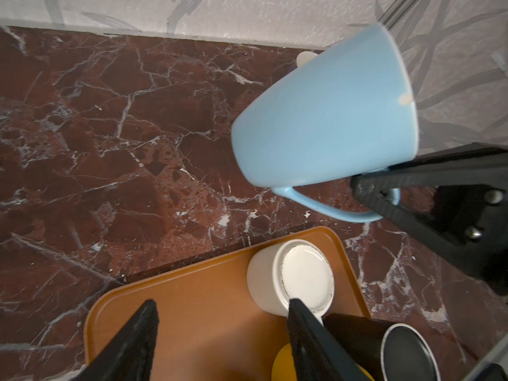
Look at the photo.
### In the wrist camera image, does the light blue mug need to be moved right or left to be at the orange tray at [221, 339]?
Left.

### To land on the orange tray at [221, 339], should the light blue mug move up or down on screen?
Down.

### do the fingertips undershoot the light blue mug when the gripper goes 2.8 centimeters forward?
Yes.

### i need to know: does the orange tray at [221, 339] go farther from the camera or closer to the camera when it's moved to the light blue mug?
Closer.

